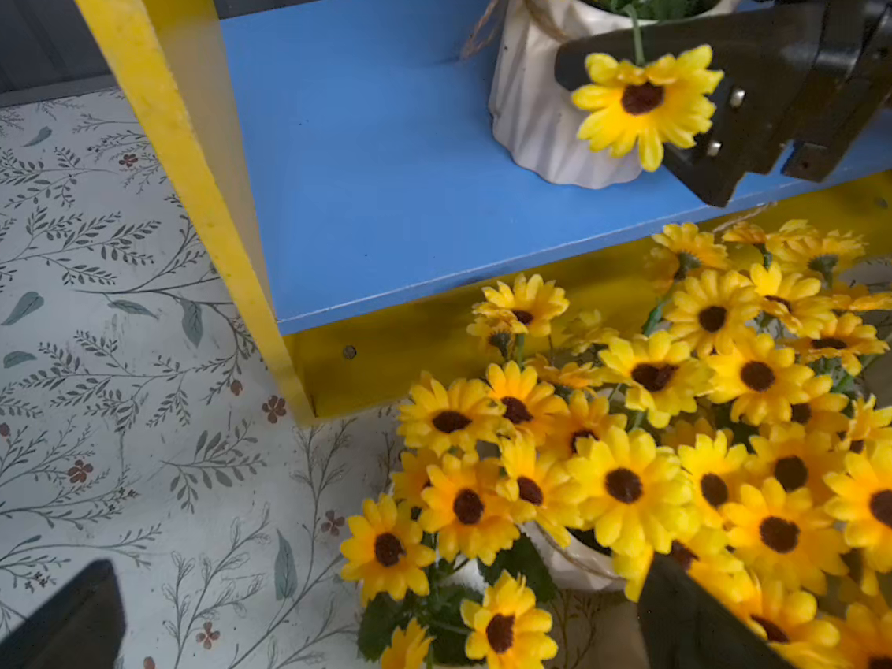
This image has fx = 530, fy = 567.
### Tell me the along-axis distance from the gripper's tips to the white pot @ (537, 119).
around 7.3 inches

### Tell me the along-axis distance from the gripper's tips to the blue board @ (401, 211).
around 7.1 inches

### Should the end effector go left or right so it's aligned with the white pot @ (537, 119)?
right

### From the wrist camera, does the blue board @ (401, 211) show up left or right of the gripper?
right

